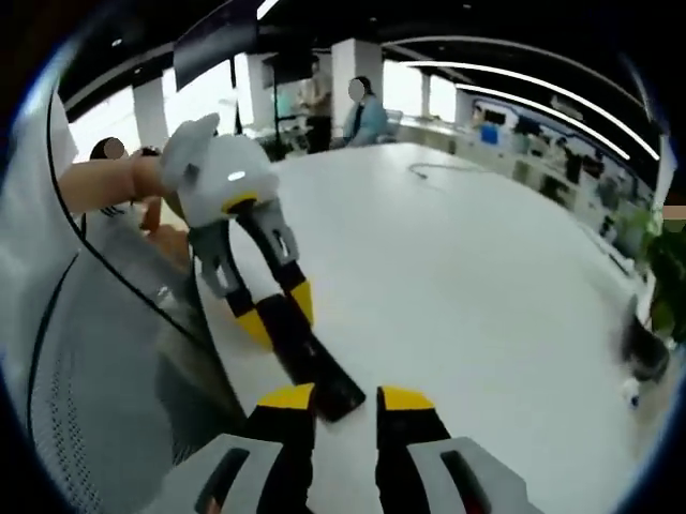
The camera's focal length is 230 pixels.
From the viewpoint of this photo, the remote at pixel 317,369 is 7 inches away.
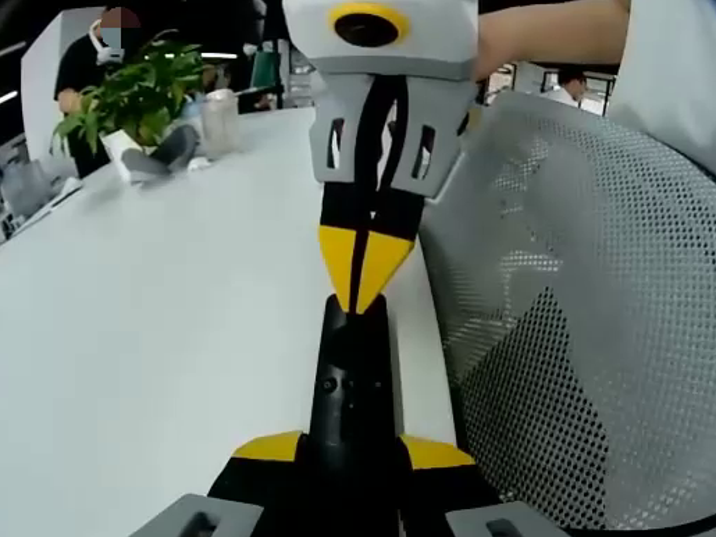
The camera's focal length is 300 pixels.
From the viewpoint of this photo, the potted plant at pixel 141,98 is 15 inches away.
